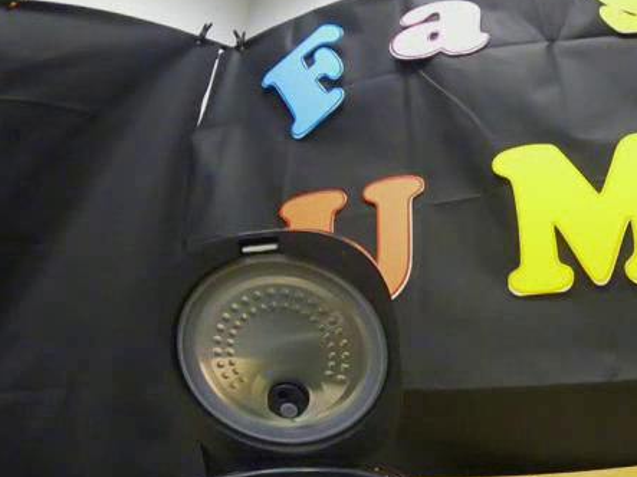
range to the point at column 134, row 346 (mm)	940
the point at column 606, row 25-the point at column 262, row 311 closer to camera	point at column 262, row 311
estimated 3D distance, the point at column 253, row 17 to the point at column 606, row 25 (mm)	1062
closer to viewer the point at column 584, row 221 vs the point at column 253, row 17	point at column 584, row 221
